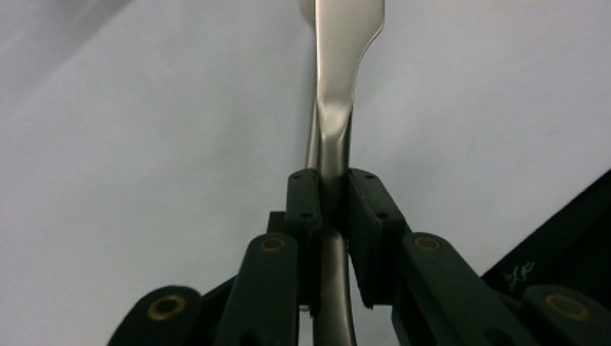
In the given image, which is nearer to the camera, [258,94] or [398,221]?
[398,221]

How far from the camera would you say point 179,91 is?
140 mm

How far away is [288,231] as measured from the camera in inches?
2.97

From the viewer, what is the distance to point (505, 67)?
148mm

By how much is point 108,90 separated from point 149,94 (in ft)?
0.058

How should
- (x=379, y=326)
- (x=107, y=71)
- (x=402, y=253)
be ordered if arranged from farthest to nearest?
(x=379, y=326)
(x=107, y=71)
(x=402, y=253)

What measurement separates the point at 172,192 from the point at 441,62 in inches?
5.49

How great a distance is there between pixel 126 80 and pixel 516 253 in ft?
0.678

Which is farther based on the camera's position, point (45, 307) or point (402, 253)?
point (45, 307)

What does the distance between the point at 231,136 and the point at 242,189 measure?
0.083 feet

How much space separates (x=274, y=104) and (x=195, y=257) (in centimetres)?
8.1

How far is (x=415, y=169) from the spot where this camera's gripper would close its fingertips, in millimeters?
58

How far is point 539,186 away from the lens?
15.6 cm

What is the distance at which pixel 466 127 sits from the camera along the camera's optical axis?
0.492 ft

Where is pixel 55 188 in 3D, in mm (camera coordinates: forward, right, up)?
(141, -114, -7)

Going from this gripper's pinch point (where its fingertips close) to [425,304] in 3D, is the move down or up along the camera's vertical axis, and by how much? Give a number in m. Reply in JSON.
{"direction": "down", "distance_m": 0.017}

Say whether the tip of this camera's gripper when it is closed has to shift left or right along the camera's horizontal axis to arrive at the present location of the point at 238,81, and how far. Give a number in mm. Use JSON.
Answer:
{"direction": "left", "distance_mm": 40}

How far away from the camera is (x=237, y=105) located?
0.142 m

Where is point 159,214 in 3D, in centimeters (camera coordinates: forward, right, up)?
(14.5, -6.8, -1.9)

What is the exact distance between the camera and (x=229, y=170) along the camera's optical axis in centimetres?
14.5

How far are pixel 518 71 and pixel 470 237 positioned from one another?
83 mm

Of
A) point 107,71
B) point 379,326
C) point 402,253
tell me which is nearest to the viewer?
point 402,253

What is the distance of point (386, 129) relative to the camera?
0.148 meters

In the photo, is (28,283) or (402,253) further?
(28,283)

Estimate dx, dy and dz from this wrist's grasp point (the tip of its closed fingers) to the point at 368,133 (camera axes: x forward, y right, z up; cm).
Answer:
(3.4, 2.0, 2.6)

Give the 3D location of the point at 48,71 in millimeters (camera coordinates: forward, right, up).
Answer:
(135, -112, 45)

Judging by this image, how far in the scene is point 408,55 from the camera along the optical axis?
0.475 ft
